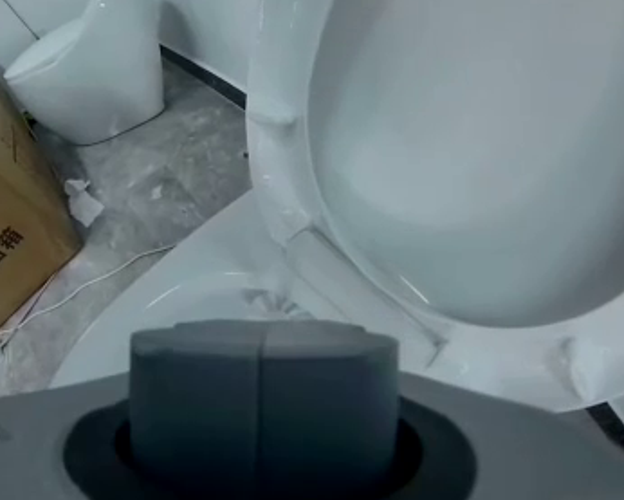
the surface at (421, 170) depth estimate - 21 cm
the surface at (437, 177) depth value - 21 cm
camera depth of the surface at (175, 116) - 100 cm
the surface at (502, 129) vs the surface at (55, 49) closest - the surface at (502, 129)
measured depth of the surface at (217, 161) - 89 cm
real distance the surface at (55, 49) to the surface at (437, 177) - 118 cm
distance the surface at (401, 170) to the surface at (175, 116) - 114 cm
